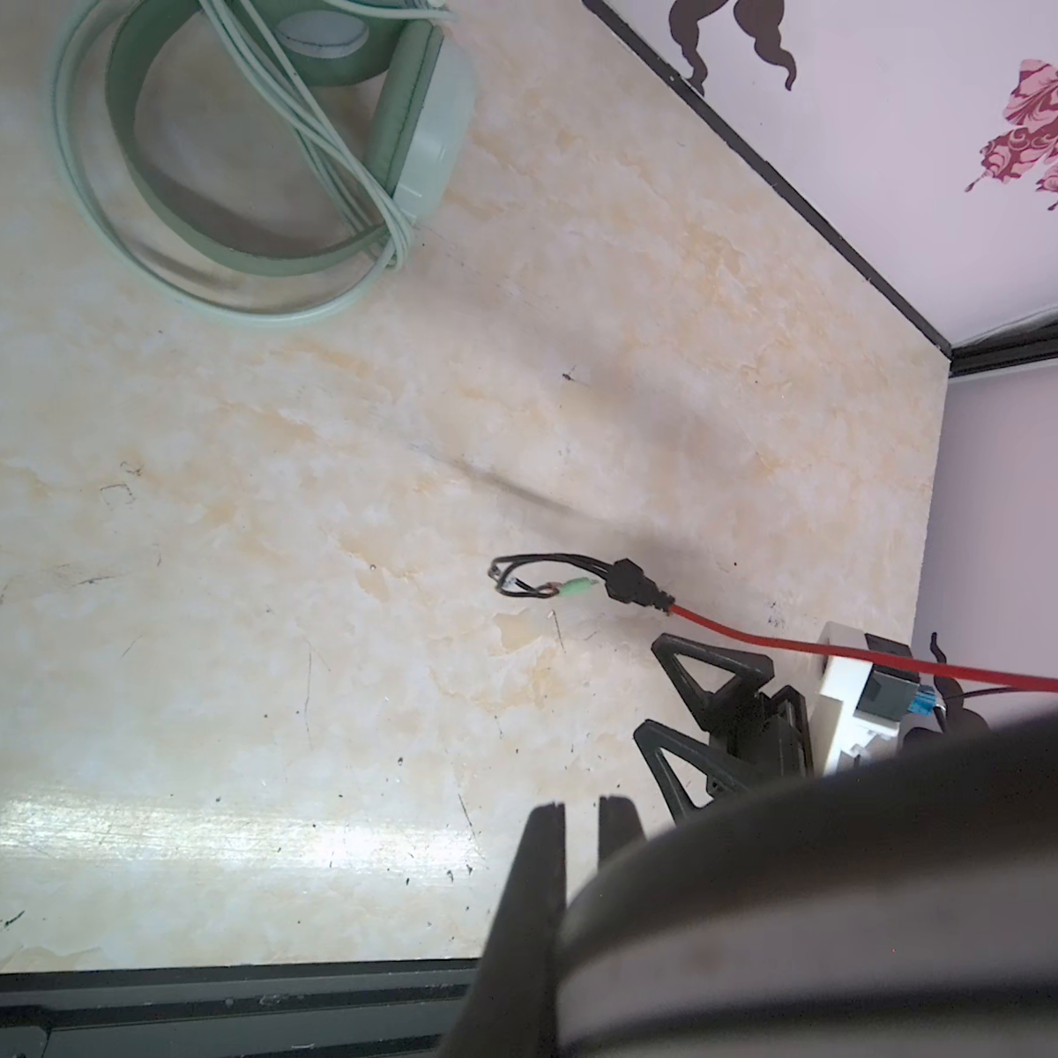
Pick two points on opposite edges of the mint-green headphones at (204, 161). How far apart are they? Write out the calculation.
Actual span: about 20.7 cm
Edge pixels: (62, 161), (454, 161)
Apparent span = 454 - 62 = 392 px
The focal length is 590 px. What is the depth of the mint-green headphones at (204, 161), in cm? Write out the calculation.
Depth = focal length * actual span / apparent span = 590 * 20.7 / 392 = 31.2 cm
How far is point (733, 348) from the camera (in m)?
0.589
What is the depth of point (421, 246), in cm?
42.0
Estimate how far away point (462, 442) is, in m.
0.433
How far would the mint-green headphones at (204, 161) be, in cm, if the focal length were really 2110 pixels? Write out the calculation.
Depth = focal length * actual span / apparent span = 2110 * 20.7 / 392 = 111.4 cm
